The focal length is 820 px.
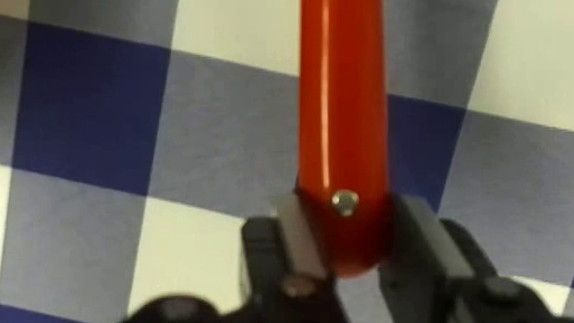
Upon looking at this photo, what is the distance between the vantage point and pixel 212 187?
9.09 inches

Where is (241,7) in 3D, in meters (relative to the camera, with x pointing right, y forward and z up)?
(-0.012, 0.217, 0.041)

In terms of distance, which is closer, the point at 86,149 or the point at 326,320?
the point at 326,320

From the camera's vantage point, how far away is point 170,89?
22.3 centimetres

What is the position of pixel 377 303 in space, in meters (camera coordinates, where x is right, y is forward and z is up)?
(0.026, 0.241, -0.041)

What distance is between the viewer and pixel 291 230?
153mm

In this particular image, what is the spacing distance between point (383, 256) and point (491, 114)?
0.07m

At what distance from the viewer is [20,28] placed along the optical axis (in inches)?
8.59

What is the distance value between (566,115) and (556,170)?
1.5 centimetres

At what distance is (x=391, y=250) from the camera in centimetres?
17.2

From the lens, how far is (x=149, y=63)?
221mm

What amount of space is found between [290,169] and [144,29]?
0.182 ft

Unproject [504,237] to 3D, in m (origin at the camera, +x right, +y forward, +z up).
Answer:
(0.059, 0.235, -0.021)

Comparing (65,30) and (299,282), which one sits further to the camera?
(65,30)

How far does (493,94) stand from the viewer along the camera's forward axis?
0.22 metres

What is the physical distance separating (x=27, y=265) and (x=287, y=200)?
10.8 cm

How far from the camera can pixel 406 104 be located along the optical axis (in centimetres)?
22.5

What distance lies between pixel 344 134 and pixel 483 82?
2.79 inches

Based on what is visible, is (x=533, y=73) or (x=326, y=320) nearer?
(x=326, y=320)

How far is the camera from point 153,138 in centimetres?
22.7

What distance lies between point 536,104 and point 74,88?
124 millimetres
